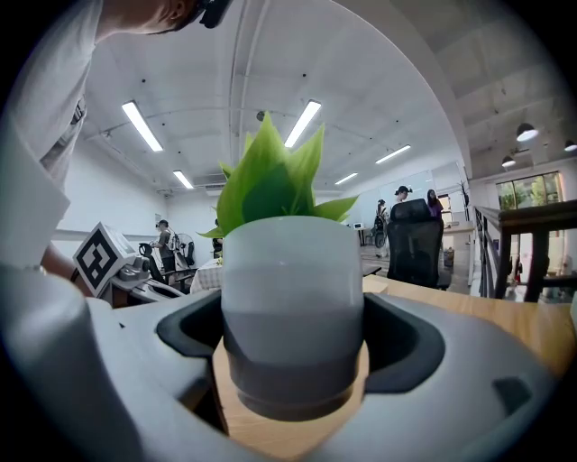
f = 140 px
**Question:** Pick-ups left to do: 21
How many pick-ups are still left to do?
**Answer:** 21 pick-ups

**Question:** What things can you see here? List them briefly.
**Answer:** A green plant in a white pot, gripper jaws, a wooden table, a black office chair, a cube with a black-and-white marker, ceiling lights and a few people.

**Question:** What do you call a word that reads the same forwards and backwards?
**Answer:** A palindrome

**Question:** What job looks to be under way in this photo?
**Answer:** Gripping a potted plant

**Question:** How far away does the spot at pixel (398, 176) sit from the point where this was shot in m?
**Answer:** 3.95 meters

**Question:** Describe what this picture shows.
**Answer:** A wide-angle view from a gripper shows its jaws around a white pot with a green plant at a wooden table, in a bright white room with people and office chairs in the background.

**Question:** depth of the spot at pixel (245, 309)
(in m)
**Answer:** 0.05 meters

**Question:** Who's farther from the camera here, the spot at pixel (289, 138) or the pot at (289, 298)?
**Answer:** The spot at pixel (289, 138)

